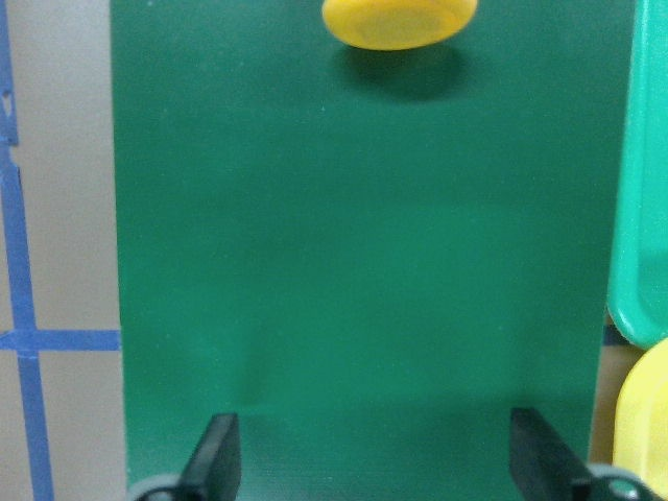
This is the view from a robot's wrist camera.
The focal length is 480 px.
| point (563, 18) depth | 13.6 cm |
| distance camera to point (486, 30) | 13.7 cm |
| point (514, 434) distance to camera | 14.3 cm |
